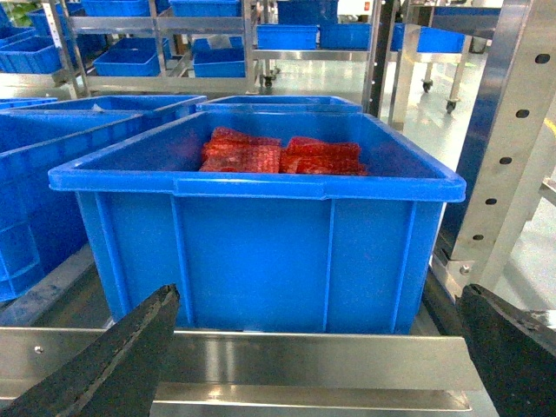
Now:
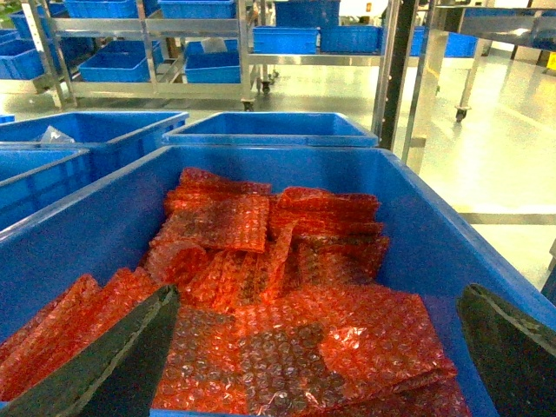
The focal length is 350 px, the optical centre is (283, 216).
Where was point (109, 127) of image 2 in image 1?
[138, 108]
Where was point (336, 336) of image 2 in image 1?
hidden
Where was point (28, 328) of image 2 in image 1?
hidden
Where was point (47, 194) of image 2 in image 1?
[119, 141]
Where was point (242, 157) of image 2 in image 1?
[259, 120]
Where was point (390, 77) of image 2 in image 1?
[375, 63]
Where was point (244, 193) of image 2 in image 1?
[261, 144]
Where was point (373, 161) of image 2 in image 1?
[358, 121]
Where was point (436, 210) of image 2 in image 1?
[391, 134]
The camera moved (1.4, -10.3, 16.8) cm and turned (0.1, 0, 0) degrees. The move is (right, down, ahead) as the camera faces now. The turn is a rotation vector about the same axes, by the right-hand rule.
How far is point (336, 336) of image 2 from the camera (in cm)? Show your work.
Match in image 1: hidden, so can't triangulate
Estimated depth ~ 24.7 cm
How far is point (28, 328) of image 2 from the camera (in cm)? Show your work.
Match in image 1: hidden, so can't triangulate
Estimated depth ~ 24.8 cm
